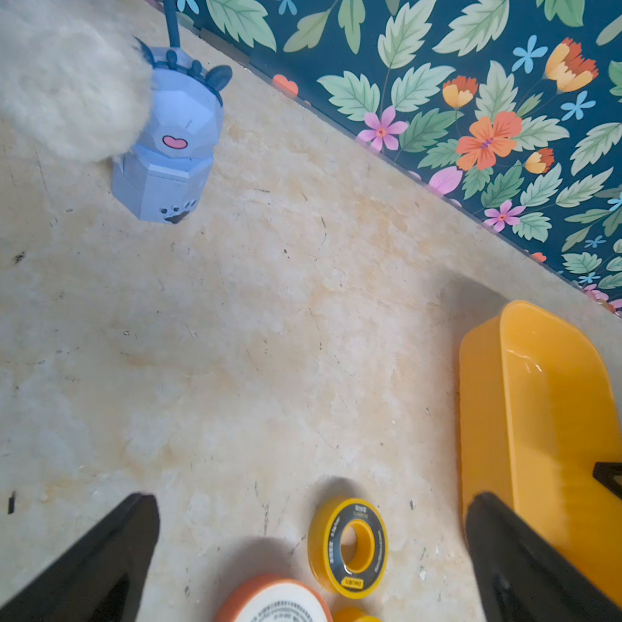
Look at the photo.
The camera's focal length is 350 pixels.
<question>Which wording, closer to or farther from, turns 'the black-and-yellow sealing tape spool is ___ the lens than the white plush toy' into a correct statement?</question>
<answer>Farther from</answer>
<question>With a depth crop keeping only points farther than some threshold, which of the white plush toy or the black-and-yellow sealing tape spool could be kept while the other is removed?</question>
<answer>The black-and-yellow sealing tape spool</answer>
<question>If the picture were mirrored horizontally, on which side of the black-and-yellow sealing tape spool would the white plush toy show up, right or left?</question>
<answer>Right</answer>
<question>If x runs from the photo's left edge rightward, is the white plush toy's x minus the black-and-yellow sealing tape spool's x positive?</question>
<answer>No</answer>
